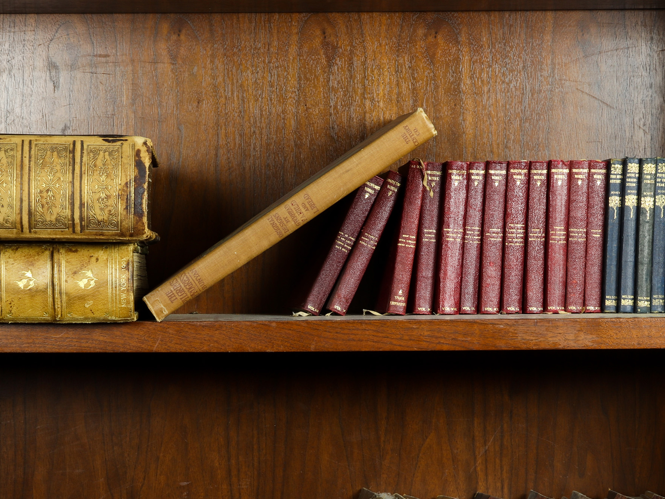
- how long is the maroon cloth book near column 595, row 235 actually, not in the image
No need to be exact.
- Roughly 14 centimetres
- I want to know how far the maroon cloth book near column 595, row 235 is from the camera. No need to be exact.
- Roughly 118 centimetres
